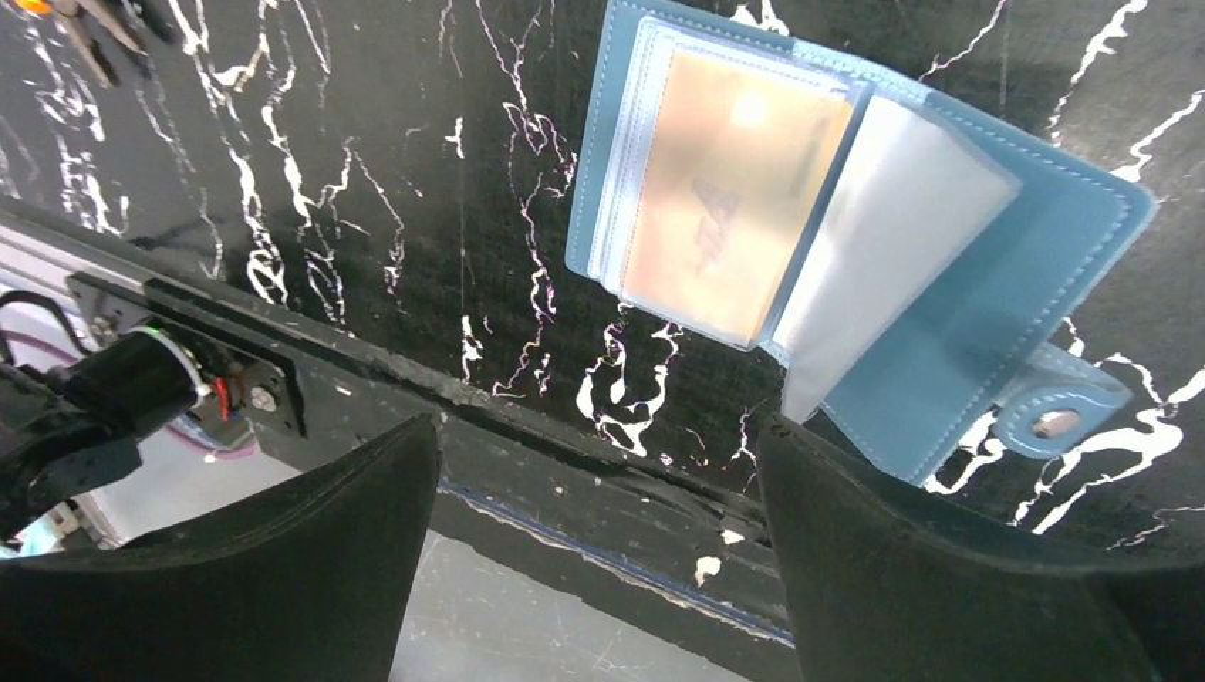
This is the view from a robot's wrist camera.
Q: With the gripper camera view in mind, would the pale credit card be wider than 2 cm?
A: Yes.
Q: Does the card holder at x=905, y=284 need to move down or up in the image so that it reaches the pale credit card?
A: Up.
